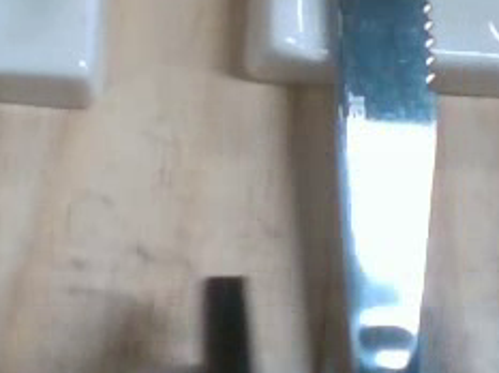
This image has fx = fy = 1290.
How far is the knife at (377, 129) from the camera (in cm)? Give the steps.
Actual size ≈ 1.7 cm
Edges: (337, 130), (435, 128)
Size in pixels = sqrt((435 - 337)^2 + (130 - 128)^2) = 98 px
Distance from the camera = focal length * actual size / size in pixels = 1290 * 1.7 / 98 = 22.4 cm
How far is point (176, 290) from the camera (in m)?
0.230
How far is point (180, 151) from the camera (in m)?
0.237
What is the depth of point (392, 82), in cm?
22.6
